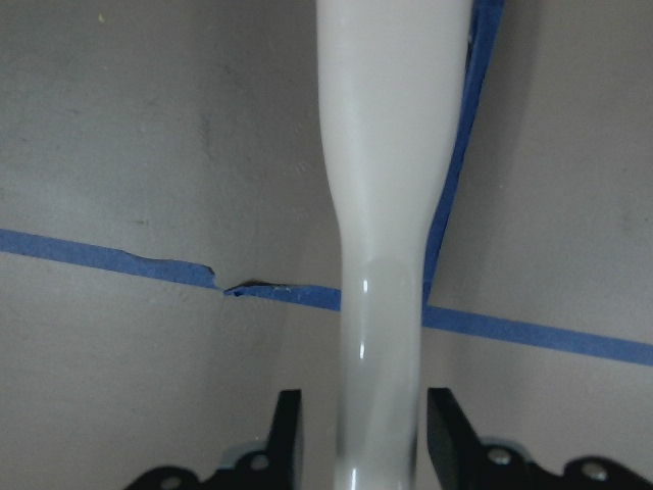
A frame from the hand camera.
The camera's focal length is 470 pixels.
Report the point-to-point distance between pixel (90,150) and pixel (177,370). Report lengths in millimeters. The direct distance between pixel (90,150) and pixel (177,370) works out to 100 mm.
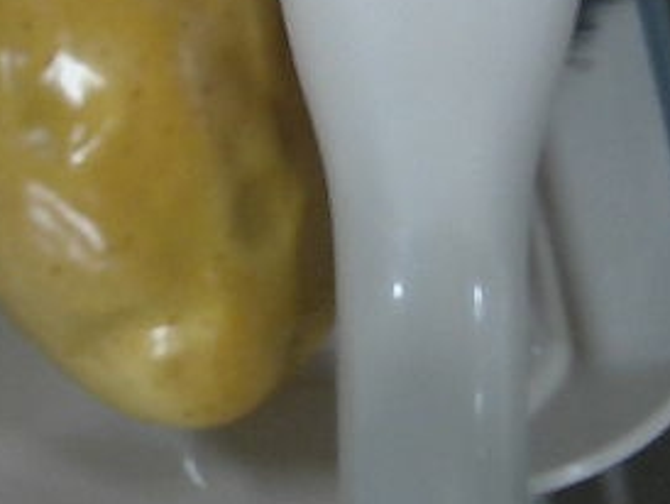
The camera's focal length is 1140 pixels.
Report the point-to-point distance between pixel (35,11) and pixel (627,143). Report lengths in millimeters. The direct distance between pixel (35,11) and pixel (627,143) works out to 92 mm.
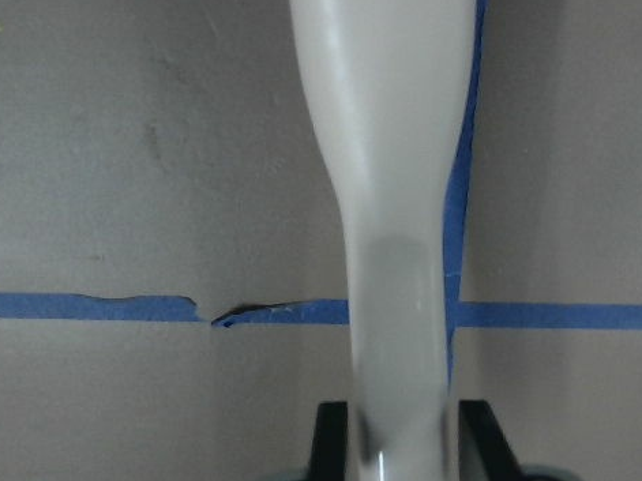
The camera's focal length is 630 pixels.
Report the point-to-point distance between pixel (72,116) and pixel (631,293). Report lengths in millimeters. The direct distance between pixel (72,116) and pixel (631,293) works out to 188 mm.
